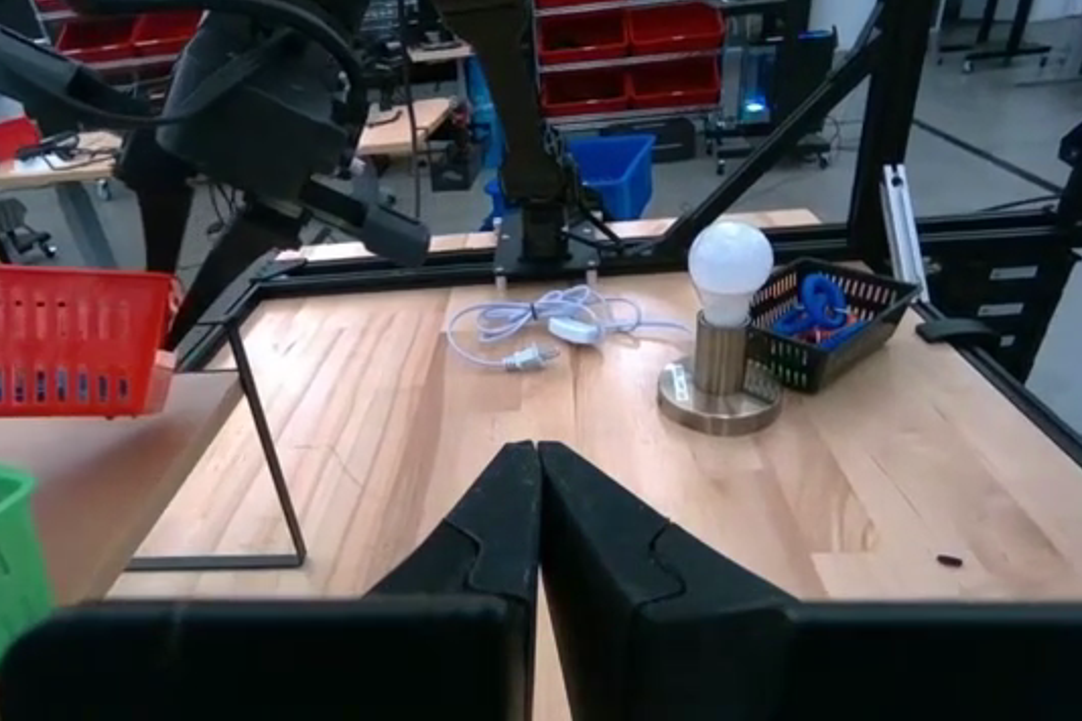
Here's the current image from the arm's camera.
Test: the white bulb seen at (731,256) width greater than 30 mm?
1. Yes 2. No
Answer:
1. Yes
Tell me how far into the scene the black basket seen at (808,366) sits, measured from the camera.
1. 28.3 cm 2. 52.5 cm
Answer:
2. 52.5 cm
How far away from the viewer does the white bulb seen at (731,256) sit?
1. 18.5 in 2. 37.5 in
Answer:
1. 18.5 in
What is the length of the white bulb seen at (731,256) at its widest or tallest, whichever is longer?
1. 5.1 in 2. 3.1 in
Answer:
2. 3.1 in
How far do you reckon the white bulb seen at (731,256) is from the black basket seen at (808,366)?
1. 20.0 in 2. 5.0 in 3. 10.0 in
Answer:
2. 5.0 in
